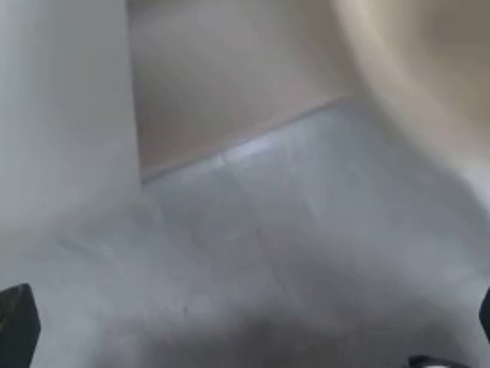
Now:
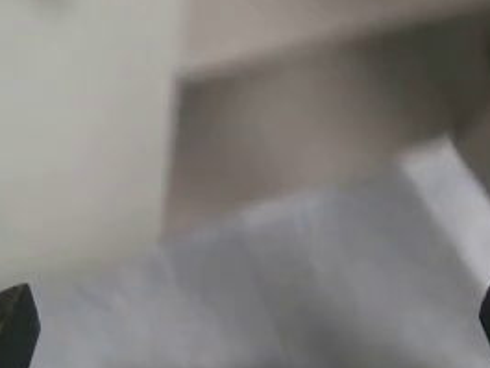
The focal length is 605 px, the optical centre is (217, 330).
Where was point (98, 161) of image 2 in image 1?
[58, 96]
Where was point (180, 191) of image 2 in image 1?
[160, 129]
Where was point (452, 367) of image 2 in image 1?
[457, 298]
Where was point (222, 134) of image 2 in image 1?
[201, 64]
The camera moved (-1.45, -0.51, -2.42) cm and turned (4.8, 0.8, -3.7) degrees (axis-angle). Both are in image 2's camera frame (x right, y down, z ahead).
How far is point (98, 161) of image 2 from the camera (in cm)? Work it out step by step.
Match in image 1: (58, 96)
Lens distortion: small
Corrected for the turn = (58, 96) rotated by (-4.8, -0.8, 3.7) degrees = (67, 142)
Parallax in x = 67 - 98 = -31 px
Pixels from centre = 67 - 217 = -150 px
Depth = (focal length · move right - pixels from centre · move ahead) / parallax = (605 · (-1.45) - (-150) · (-2.42)) / (-31) = (-877.25 - 363) / (-31) = -1240.25 / (-31) = 40.0 cm
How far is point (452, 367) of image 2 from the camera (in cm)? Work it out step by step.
Match in image 1: (457, 298)
Lens distortion: small
Corrected for the turn = (457, 298) rotated by (-4.8, -0.8, 3.7) degrees = (447, 364)
Parallax in x = 447 - 452 = -5 px, too small to triangulate
Depth by eye ≈ 79.4 cm
